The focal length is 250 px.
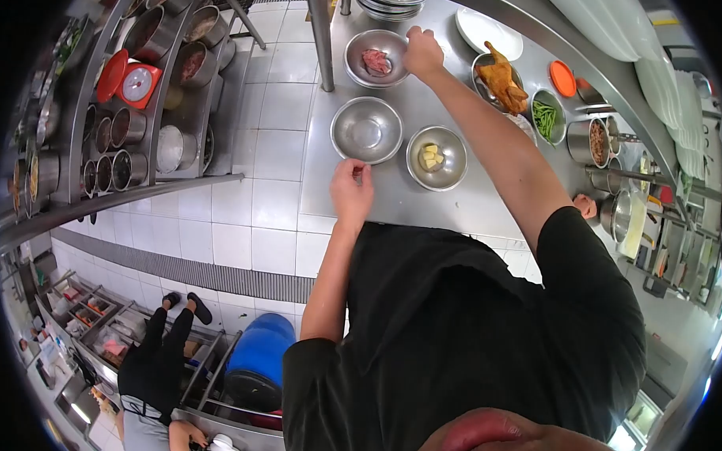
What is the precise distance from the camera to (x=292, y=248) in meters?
1.523

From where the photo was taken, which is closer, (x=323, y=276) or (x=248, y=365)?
(x=323, y=276)

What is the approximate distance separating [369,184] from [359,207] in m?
0.056

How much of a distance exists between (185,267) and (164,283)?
0.345 m

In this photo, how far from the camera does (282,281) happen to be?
1623 mm

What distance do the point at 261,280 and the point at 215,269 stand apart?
1.203 feet

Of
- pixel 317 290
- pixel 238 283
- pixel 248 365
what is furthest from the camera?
pixel 238 283

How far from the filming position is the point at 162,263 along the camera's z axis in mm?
1460

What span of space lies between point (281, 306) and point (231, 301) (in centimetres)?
40.7

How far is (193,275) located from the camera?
150.1cm

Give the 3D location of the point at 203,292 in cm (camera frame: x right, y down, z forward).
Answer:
(-122.1, 51.0, 154.5)

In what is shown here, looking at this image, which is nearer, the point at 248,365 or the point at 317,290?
the point at 317,290

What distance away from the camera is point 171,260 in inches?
57.92

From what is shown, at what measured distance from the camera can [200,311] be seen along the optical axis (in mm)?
1532

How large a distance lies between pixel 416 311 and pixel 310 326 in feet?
0.810

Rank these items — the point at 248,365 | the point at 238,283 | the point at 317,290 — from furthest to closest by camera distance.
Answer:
the point at 238,283, the point at 248,365, the point at 317,290

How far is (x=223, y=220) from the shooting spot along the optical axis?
1.437m

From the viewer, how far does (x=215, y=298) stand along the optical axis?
154.7 centimetres

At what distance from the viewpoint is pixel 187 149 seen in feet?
2.504

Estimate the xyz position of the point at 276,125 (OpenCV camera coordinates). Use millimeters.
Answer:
(-503, -593, 1301)

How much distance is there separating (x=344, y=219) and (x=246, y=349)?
3.915 ft

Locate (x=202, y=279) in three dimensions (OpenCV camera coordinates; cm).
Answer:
(-118.8, 39.9, 151.3)
